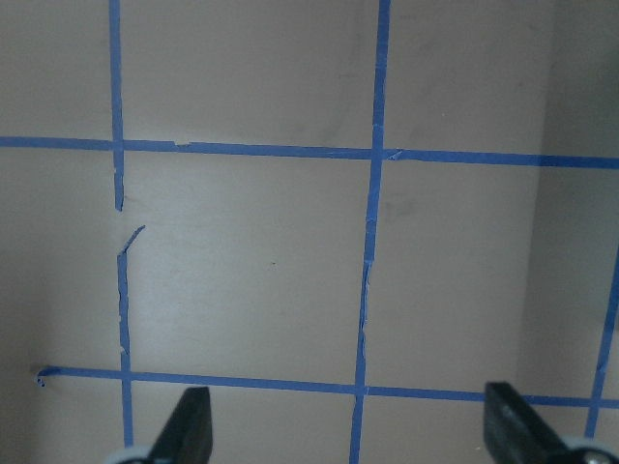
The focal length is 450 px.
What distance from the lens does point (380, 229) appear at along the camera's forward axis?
1.419ft

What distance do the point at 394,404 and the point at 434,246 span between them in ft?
0.57

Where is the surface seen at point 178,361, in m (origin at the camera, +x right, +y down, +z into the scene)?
(-0.144, 0.139, 0.468)

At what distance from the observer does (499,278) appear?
1.430 feet

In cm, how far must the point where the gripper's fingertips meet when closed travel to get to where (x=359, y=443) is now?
36.1

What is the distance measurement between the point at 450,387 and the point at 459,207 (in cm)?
18.7

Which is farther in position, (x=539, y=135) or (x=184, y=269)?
(x=184, y=269)

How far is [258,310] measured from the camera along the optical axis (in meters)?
0.45

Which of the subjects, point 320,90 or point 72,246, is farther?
point 72,246

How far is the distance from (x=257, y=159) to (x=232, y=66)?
8.7 centimetres

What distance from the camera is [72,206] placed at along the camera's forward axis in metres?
0.44

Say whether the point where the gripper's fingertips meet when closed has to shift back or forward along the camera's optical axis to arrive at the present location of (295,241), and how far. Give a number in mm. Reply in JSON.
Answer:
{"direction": "forward", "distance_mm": 279}

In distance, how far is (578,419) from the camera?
1.508 ft

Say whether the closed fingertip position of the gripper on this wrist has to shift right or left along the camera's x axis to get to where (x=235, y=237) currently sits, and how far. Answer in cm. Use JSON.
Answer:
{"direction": "left", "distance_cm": 8.9}

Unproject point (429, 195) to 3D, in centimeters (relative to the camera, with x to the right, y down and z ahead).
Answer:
(10.9, -3.2, 42.4)

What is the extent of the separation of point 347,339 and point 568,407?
0.24 meters

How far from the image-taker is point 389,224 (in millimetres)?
431

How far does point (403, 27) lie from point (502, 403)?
0.35 meters

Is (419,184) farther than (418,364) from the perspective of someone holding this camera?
No

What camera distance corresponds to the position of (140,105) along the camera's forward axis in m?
0.42

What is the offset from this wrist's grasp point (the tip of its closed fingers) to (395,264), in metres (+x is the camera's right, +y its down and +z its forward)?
(0.067, -0.025, 0.279)

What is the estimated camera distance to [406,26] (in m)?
0.40

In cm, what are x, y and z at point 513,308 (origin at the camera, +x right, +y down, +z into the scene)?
(19.5, 7.9, 44.1)

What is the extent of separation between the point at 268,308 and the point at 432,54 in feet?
0.94

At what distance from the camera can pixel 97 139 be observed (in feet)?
1.41
